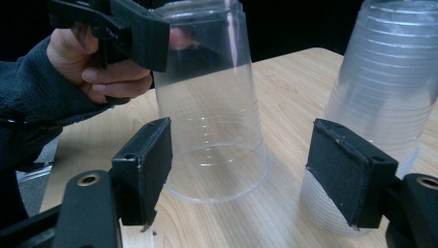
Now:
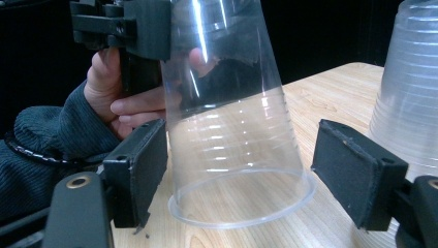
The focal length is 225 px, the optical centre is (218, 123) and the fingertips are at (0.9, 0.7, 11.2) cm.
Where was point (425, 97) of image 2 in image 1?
[371, 89]
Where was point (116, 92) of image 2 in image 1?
[85, 59]
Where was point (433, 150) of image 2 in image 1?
[371, 133]
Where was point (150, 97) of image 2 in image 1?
[124, 70]
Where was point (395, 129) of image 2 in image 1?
[344, 114]
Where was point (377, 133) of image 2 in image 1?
[330, 116]
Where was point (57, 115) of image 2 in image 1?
[6, 72]
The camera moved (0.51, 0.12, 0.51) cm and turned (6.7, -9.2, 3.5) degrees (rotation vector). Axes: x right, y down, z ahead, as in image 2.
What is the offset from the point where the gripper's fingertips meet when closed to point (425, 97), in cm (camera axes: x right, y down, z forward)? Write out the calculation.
In image 1: (371, 89)
Lens distortion: small
With the camera's turn undone = (371, 89) rotated by (-6.7, 9.2, -3.5) degrees = (426, 101)
Parallax in y = 101 - 97 = 4 px, too small to triangulate
Depth by eye ≈ 11.1 cm
Right of the camera = (x - centre x) * depth / focal length = (425 - 218) * 11.1 / 225 = 10.2 cm
Down from the camera = (y - centre y) * depth / focal length = (97 - 123) * 11.1 / 225 = -1.3 cm
Offset = (right, down, depth) - fingertips = (10.2, -1.3, 11.1) - (0.9, 0.7, 11.2) = (9.3, -2.0, -0.1) cm
Between the fingers? no
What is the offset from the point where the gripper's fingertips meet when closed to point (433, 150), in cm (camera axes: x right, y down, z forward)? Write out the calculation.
In image 1: (371, 133)
Lens distortion: small
With the camera's turn undone = (371, 133) rotated by (-6.7, 9.2, -3.5) degrees = (434, 151)
Parallax in x = 434 - 433 = 1 px, too small to triangulate
Depth by eye ≈ 11.9 cm
Right of the camera = (x - centre x) * depth / focal length = (433 - 218) * 11.9 / 225 = 11.4 cm
Down from the camera = (y - centre y) * depth / focal length = (150 - 123) * 11.9 / 225 = 1.4 cm
Offset = (right, down, depth) - fingertips = (11.4, 1.4, 11.9) - (0.9, 0.7, 11.2) = (10.5, 0.7, 0.7) cm
Between the fingers? no
